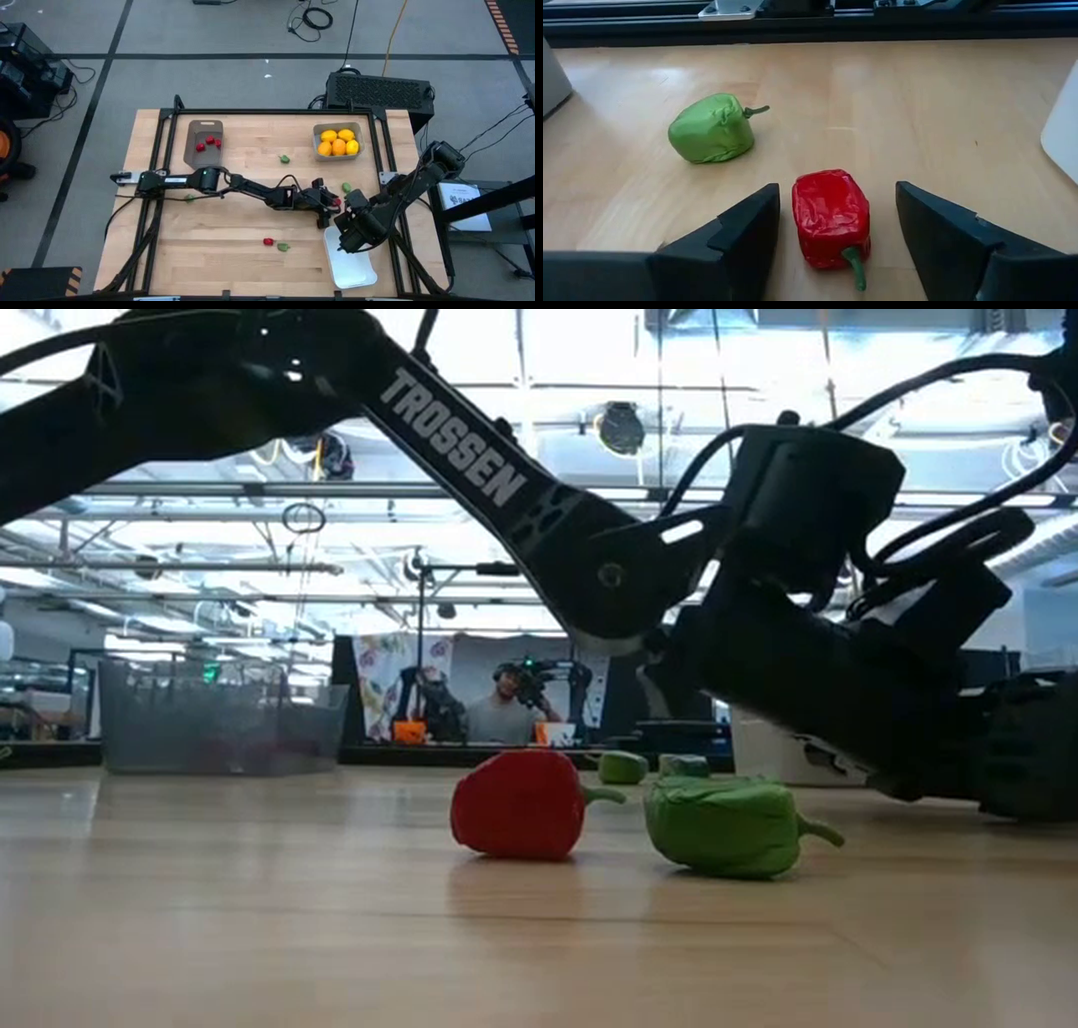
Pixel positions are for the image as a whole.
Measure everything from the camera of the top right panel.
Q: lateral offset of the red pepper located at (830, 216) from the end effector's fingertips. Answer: left by 4 mm
